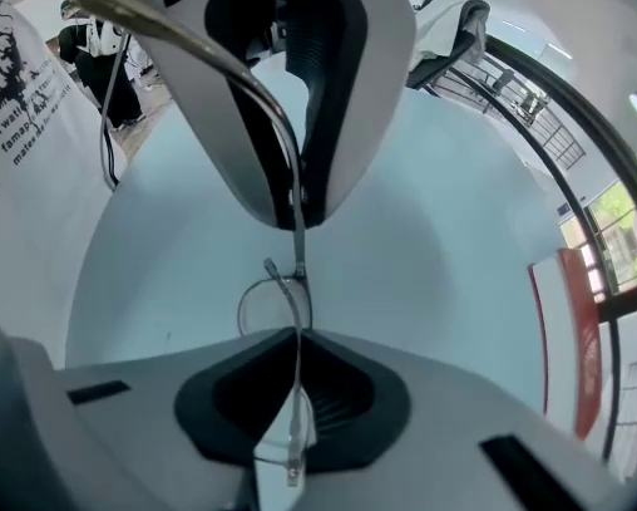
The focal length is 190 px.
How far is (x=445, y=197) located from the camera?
211mm

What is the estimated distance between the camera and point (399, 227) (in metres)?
0.183

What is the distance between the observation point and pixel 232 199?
0.545 ft

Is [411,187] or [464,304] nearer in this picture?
[464,304]

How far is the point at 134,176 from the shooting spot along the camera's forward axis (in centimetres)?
15.8

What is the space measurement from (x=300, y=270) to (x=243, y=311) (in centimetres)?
5.4

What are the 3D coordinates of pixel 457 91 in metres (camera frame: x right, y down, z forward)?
(2.418, -2.678, 2.124)

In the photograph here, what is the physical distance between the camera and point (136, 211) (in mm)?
145

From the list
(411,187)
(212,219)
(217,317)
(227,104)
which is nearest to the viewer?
(227,104)

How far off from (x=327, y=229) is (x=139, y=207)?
0.200 metres

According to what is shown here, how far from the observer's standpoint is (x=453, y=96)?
86.54 inches

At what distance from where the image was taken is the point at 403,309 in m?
0.153

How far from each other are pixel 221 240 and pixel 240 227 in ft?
0.065

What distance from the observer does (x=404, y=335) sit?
145 mm

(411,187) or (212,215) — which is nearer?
(212,215)

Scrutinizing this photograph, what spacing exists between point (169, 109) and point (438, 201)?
43.7 cm

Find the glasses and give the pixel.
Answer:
(276, 294)

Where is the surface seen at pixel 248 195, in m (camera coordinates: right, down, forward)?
(-0.031, -0.027, 0.078)
